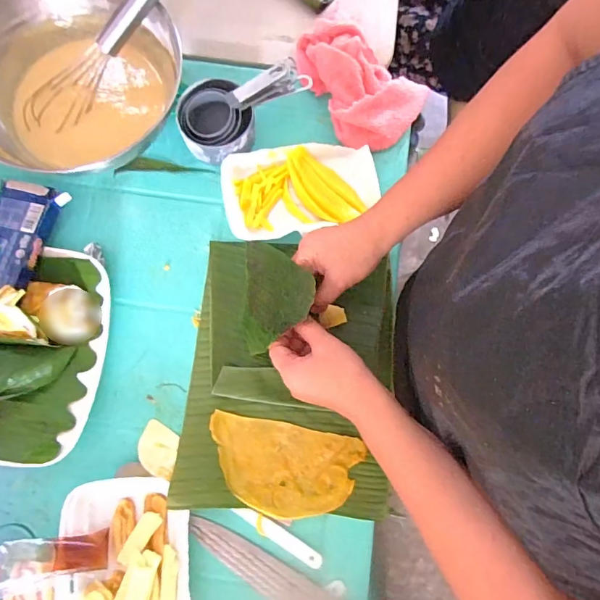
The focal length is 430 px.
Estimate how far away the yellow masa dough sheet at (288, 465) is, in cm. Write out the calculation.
Edges: (209, 422), (367, 456)
Real span ≈ 17.6 cm
Apparent span = √((367 - 209)² + (456 - 422)²) = 162 px
Depth = focal length × real span / apparent span = 430 × 17.6 / 162 = 46.7 cm
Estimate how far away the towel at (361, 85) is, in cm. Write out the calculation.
Edges: (298, 41), (404, 134)
Real span ≈ 17.2 cm
Apparent span = √((404 - 298)² + (134 - 41)²) = 141 px
Depth = focal length × real span / apparent span = 430 × 17.2 / 141 = 52.5 cm
